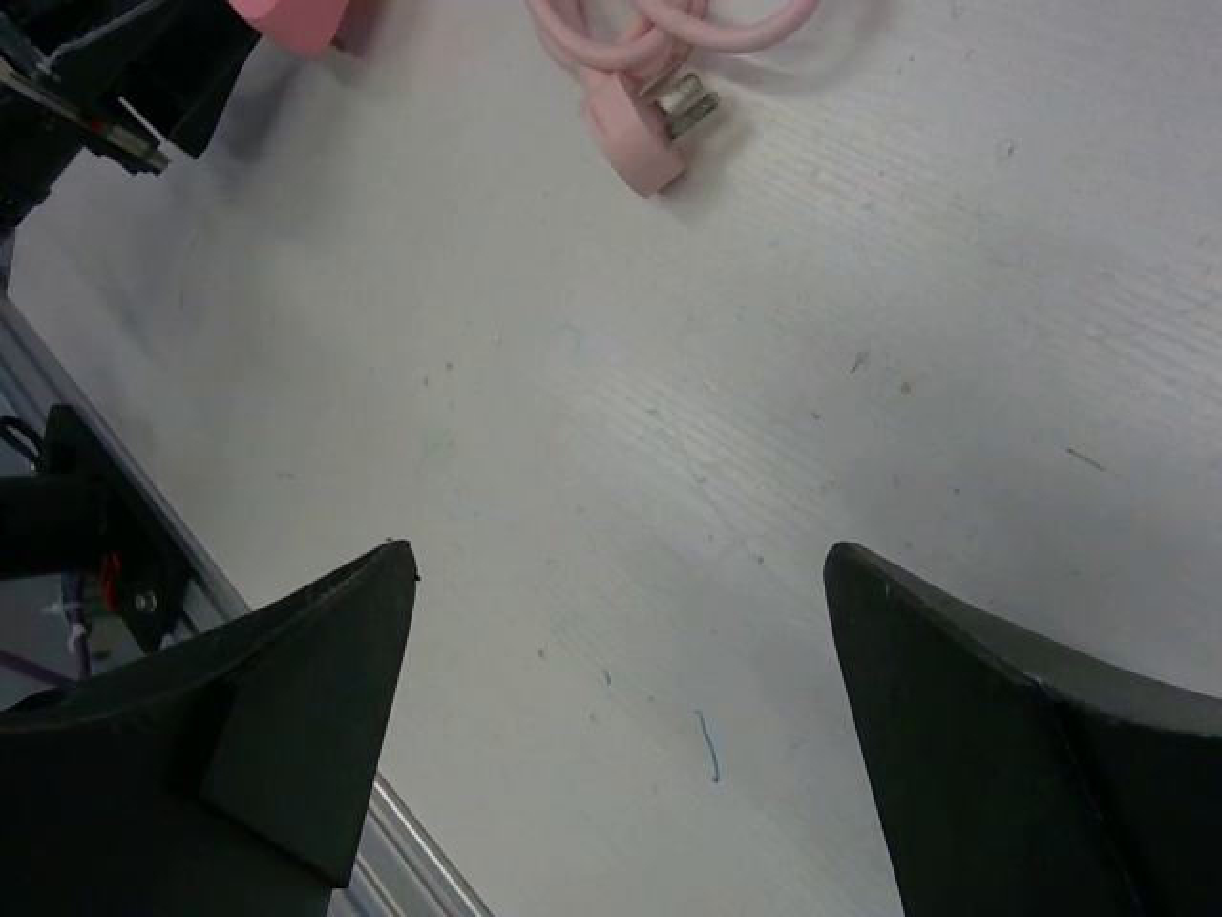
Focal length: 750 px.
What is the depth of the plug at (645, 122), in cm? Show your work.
True size ≈ 3.9 cm
Edge pixels: (609, 159), (694, 74)
Size in pixels = √((694 - 609)² + (159 - 74)²) = 120 px
Depth = focal length × true size / size in pixels = 750 × 3.9 / 120 = 24.4 cm
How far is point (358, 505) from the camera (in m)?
0.350
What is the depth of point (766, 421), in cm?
23.4
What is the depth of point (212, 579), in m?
0.425
